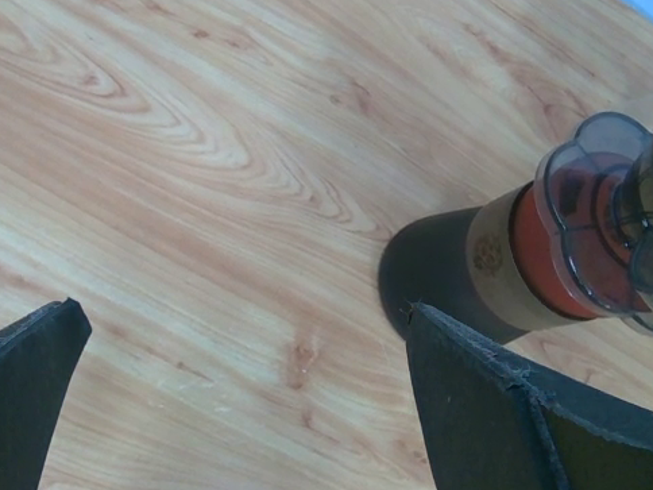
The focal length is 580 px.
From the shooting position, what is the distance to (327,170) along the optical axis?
37.1 cm

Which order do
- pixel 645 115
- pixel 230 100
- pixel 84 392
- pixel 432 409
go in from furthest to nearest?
pixel 645 115 → pixel 230 100 → pixel 84 392 → pixel 432 409

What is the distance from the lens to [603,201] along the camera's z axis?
0.807ft

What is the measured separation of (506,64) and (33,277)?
0.370 meters

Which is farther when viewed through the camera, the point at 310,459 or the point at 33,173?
the point at 310,459

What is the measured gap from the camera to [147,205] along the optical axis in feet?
1.037

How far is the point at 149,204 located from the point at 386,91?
186 mm

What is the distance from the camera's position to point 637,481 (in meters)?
0.068

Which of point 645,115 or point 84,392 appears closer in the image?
point 84,392

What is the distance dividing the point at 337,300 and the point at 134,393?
0.129 metres

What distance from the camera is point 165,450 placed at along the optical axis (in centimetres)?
28.7

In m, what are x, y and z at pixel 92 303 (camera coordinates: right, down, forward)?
(-0.122, 0.030, 0.290)

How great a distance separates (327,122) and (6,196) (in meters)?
0.200

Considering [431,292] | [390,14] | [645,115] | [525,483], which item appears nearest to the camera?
[525,483]

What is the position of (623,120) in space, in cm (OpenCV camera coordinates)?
(12.7, -5.4, 27.0)

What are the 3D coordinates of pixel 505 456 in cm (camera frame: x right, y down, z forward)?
(2.8, 3.4, 9.9)

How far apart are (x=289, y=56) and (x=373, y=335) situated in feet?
0.613

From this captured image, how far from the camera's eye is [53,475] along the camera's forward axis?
0.261m

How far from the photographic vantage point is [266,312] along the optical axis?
0.329 meters

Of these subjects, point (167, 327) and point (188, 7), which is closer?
point (167, 327)

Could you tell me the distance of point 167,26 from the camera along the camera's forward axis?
351 mm

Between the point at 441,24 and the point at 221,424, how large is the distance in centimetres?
32.6

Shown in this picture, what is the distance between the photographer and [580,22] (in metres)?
0.511
